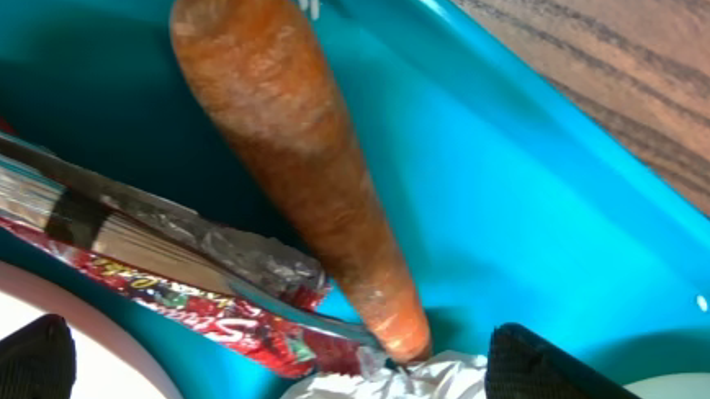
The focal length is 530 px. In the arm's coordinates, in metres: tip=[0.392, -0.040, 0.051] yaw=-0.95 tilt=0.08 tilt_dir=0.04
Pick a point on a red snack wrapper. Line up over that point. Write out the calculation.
Red snack wrapper: at (210, 275)
Going straight down, the gripper lands at: (273, 264)
Offset right in the picture ≈ -0.013 m
Offset up in the picture ≈ 0.008 m (as if seen from straight overhead; perspective puts the point's pixel below the landing spot)
Picture right, in the arm's axes = (cos(yaw), sin(yaw)) = (cos(-0.95), sin(-0.95)) = (0.582, -0.813)
Picture up, in the arm's axes = (-sin(yaw), cos(yaw)) = (0.813, 0.582)
Move = offset right * picture right + offset up * picture up = -0.013 * (0.582, -0.813) + 0.008 * (0.813, 0.582) = (-0.001, 0.015) m
Target = tip + move = (0.392, -0.040) + (-0.001, 0.015) = (0.391, -0.025) m
Distance to move = sqrt((-0.001)^2 + 0.015^2) = 0.015 m
Lined up to begin with (within 0.02 m)? 0.015 < 0.02, so yes
